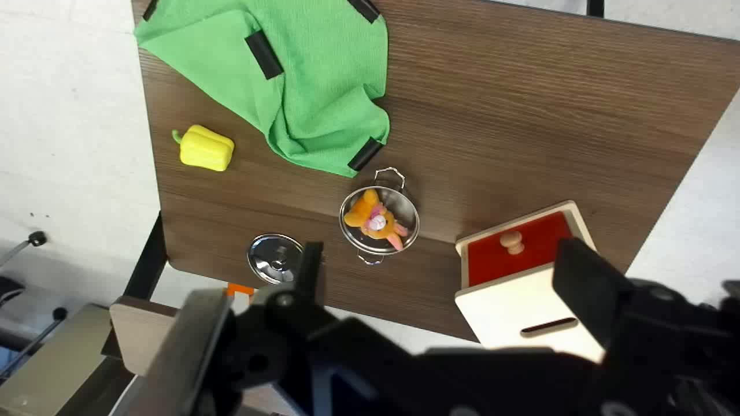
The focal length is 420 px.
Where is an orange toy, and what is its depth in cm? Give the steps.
Location: (368, 215)
Edges: (355, 202), (401, 241)
Span in pixels = √((401 − 355)² + (241 − 202)²) = 60 px
True span ≈ 7.7 cm
Depth = focal length × true span ÷ span in pixels = 420 × 7.7 ÷ 60 = 53.9 cm
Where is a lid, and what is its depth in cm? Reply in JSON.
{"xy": [276, 250], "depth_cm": 62.1}
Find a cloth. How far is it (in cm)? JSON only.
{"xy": [309, 107], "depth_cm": 49.9}
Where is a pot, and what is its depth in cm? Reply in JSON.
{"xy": [389, 186], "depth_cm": 52.9}
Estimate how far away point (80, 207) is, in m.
1.78
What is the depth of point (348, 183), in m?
0.55
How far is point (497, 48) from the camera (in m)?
0.43
